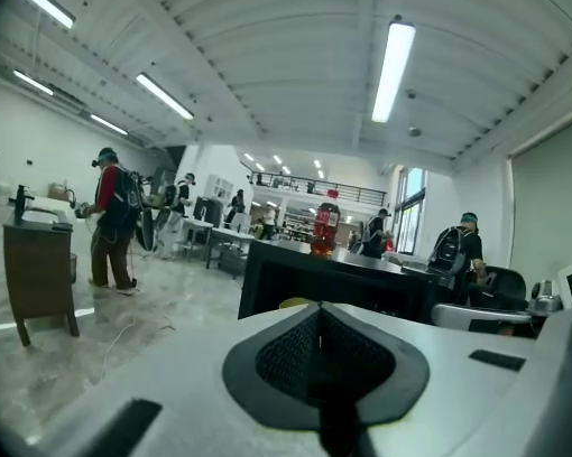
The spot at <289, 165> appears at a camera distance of 4347 millimeters.
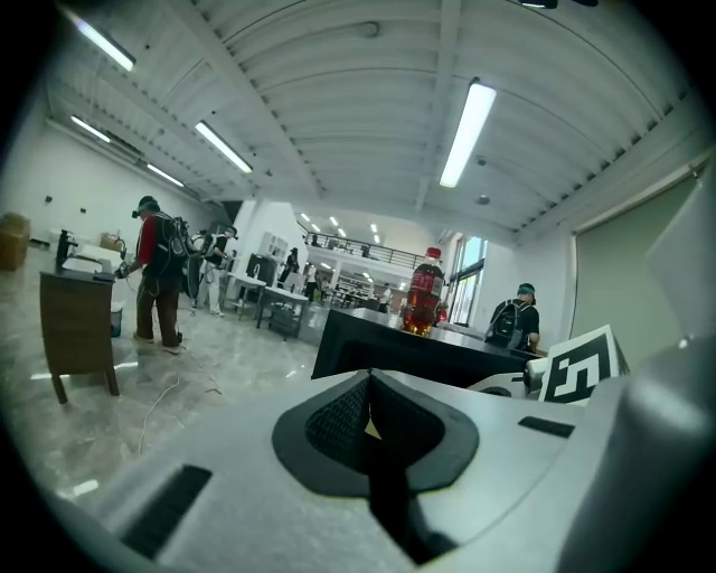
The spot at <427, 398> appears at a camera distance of 67 millimeters.
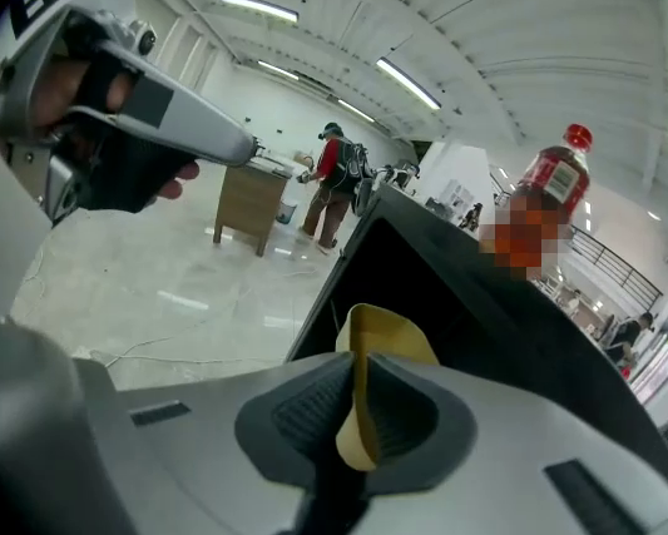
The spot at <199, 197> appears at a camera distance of 2129 millimeters.
